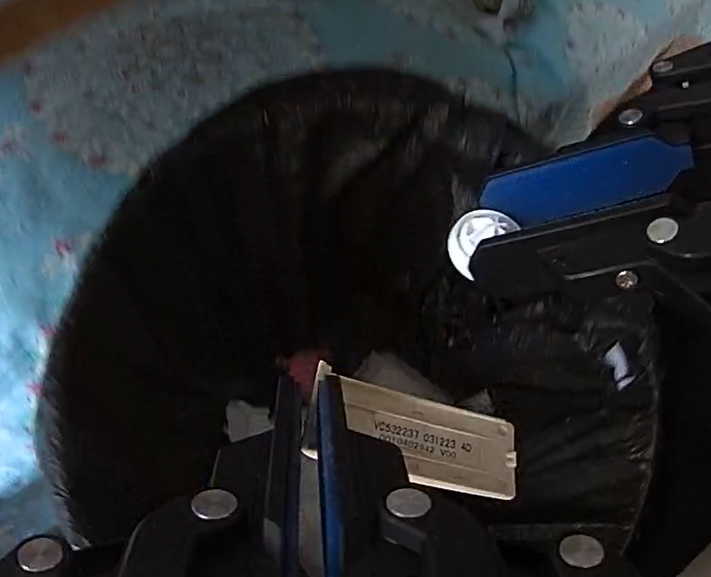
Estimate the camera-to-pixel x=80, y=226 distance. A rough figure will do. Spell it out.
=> Thirty-two centimetres
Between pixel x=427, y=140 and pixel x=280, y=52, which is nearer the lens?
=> Pixel x=427, y=140
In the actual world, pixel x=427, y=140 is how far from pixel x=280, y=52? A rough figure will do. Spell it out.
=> Twenty-four centimetres
